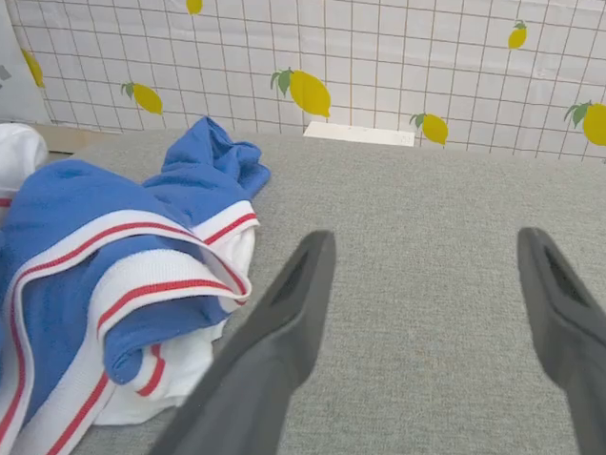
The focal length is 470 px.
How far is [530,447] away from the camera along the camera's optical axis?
189 millimetres

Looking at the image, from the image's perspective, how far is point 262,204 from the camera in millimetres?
346

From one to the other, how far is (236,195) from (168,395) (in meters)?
0.129

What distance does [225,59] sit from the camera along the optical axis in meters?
0.885

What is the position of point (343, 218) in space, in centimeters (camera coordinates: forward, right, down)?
(32.6, 2.8, -0.6)

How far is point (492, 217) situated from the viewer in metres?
0.321

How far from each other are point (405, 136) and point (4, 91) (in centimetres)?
79.7

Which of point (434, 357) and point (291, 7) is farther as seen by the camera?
point (291, 7)

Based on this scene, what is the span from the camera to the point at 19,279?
0.225 m

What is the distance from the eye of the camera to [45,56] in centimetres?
97.5

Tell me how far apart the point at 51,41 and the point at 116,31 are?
0.134 m

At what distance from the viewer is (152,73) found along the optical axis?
0.941 m

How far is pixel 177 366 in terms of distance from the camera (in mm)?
225

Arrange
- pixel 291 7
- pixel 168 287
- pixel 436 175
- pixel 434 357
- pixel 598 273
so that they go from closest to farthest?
pixel 168 287
pixel 434 357
pixel 598 273
pixel 436 175
pixel 291 7

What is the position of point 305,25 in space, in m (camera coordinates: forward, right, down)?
(0.809, 0.004, -0.346)

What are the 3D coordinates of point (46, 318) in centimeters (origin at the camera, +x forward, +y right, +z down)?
(22.8, -10.8, 3.9)

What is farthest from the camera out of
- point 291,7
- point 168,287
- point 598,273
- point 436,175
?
point 291,7

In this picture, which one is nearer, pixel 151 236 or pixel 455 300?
pixel 151 236

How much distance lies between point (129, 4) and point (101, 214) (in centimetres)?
76.7

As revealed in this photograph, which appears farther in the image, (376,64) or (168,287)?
(376,64)

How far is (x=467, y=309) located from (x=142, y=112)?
88.9 cm

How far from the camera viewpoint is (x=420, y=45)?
30.48 inches

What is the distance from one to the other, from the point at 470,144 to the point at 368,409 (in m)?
0.744
